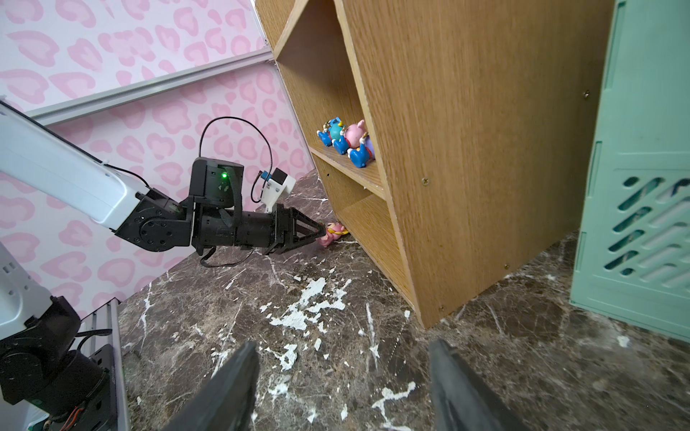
Vertically, in the gripper's view, how far is the small purple toy @ (360,154) from the jaws' center line (cm)? Roughly is fine. Use signs: + is down.
-3
how far is the hand from the pink toy @ (336,229) at the finger tips
Give it in cm. Roughly is fine.
39
Along the approach axis, how far is the small purple toy @ (360,154) ahead of the jaws (cm)? Roughly is fine.
19
The small purple toy @ (360,154) sits on which side of the fingers, left or right?
right
